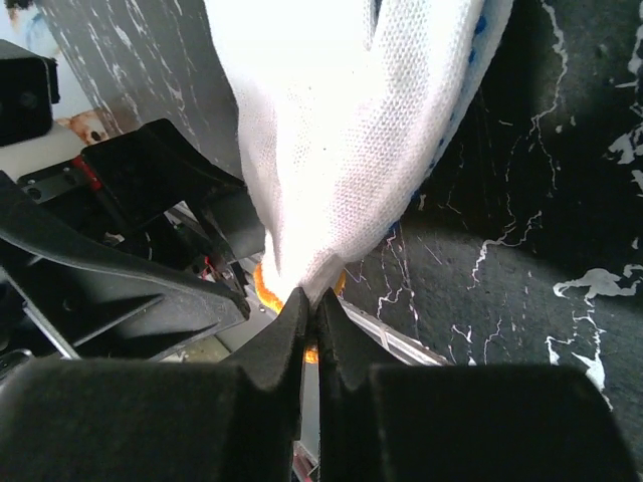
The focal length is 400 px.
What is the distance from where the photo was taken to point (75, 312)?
0.551ft

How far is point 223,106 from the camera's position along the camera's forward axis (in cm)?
23.9

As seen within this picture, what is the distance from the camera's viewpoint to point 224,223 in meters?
0.24

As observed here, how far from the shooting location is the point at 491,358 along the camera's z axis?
6.60 inches

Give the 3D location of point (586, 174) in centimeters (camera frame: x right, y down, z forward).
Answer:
(6.7, -1.8, 9.8)

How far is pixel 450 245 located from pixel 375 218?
5.2 cm

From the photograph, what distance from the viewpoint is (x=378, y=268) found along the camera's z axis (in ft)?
0.65

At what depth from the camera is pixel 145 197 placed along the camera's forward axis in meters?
0.23

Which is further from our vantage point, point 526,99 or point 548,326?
point 548,326

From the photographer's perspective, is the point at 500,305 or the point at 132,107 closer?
the point at 500,305

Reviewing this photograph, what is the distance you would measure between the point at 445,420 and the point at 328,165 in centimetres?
9.3

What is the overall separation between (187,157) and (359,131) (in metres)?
0.16

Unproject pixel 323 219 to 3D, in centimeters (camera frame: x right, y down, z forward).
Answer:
(0.0, -0.8, 11.9)

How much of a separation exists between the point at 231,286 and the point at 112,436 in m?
0.42

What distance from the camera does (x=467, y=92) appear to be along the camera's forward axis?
0.310 ft

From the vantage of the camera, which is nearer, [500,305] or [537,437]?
[537,437]

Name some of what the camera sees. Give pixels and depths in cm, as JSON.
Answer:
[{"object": "white knit glove", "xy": [337, 151], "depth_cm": 11.2}]

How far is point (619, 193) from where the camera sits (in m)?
0.10
